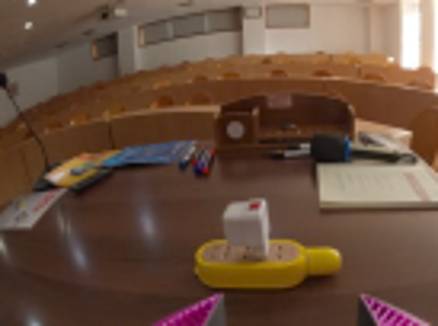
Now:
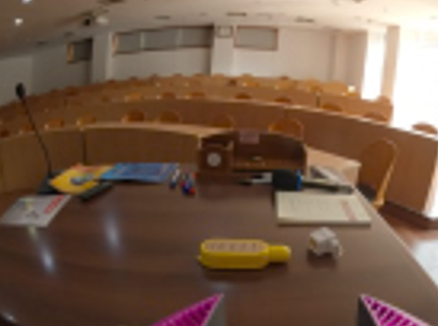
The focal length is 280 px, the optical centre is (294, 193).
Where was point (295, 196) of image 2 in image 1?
[343, 170]
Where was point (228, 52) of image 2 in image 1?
[259, 33]
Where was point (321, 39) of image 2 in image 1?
[354, 14]
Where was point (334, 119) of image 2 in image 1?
[377, 89]
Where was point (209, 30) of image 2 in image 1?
[237, 12]
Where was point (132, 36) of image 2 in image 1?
[158, 27]
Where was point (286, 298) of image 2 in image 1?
out of view
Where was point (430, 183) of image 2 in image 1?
out of view
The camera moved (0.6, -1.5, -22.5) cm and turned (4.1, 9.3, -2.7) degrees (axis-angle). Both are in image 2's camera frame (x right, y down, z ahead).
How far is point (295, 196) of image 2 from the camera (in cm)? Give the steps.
In image 1: (343, 170)
Lens distortion: small
Corrected for the turn = (343, 170) rotated by (-4.1, -9.3, 2.7) degrees = (298, 192)
Disparity in y = 192 − 196 = -4 px, too small to triangulate
Depth ≈ 85.6 cm
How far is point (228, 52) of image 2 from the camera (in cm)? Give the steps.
In image 1: (259, 33)
Lens distortion: too large to triangulate
Depth ≈ 651.3 cm
